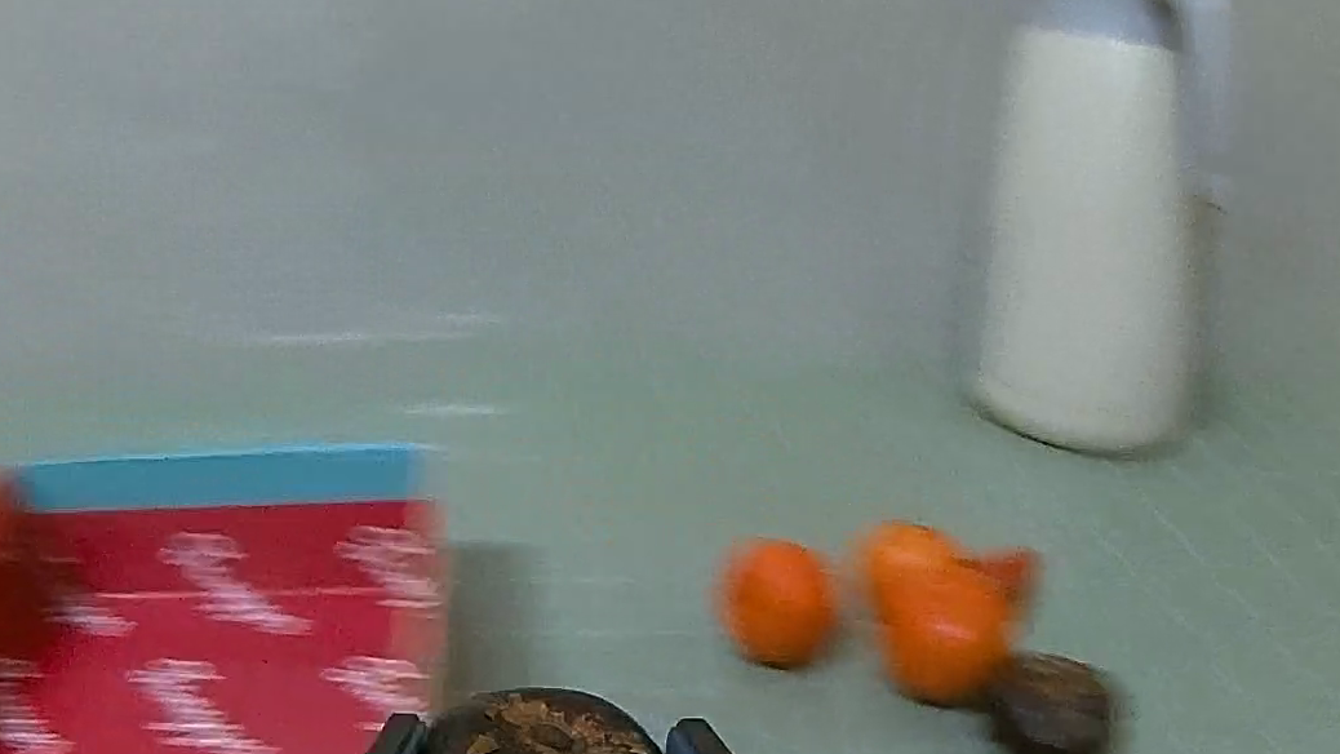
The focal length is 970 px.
A gripper closing on the round fruit at 777,598 needs an opening of about 4 cm.
In the real scene, the red box at 167,633 and the round fruit at 777,598 are separated by 21 cm, point to point.
